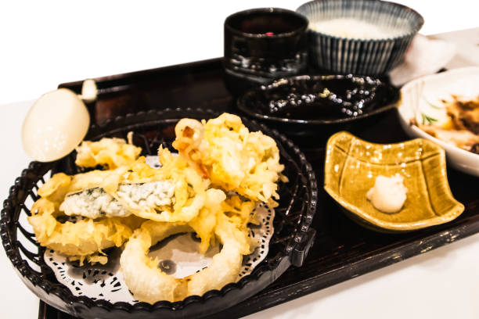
- Which is further into the scene, the ochre ceramic dish at pixel (388, 163) or the white paper doily?
- The ochre ceramic dish.
- What size is the tempura piece at pixel (193, 283) along its longest edge (mm)?
- 80 millimeters.
- longest dimension the ochre ceramic dish at pixel (388, 163)
(in mm)
- 115 millimeters.
- Compare the depth of the tempura piece at pixel (193, 283) and the small black sauce dish at pixel (318, 102). Which is farther?
- The small black sauce dish.
- How much length does the small black sauce dish at pixel (318, 102) have (mm)?
- 148 millimeters.
